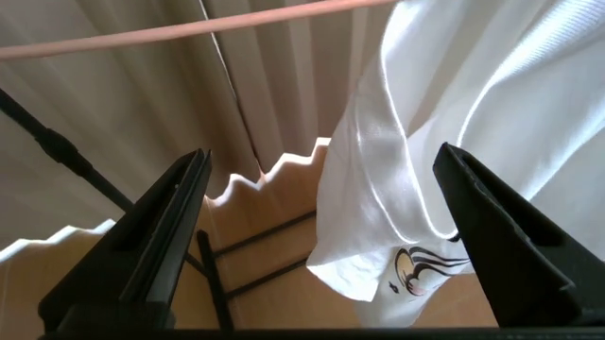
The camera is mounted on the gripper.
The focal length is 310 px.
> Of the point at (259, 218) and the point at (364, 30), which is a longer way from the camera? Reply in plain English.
The point at (259, 218).
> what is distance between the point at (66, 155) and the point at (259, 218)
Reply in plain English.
89 centimeters or so.
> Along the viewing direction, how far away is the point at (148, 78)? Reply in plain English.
Its depth is about 87 centimeters.
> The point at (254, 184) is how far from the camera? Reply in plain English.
Its depth is about 140 centimeters.
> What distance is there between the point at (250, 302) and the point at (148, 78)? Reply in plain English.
I'd say 83 centimeters.
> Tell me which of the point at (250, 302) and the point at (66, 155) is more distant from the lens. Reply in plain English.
The point at (250, 302) is more distant.
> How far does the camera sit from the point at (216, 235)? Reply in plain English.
Somewhere near 128 centimeters.
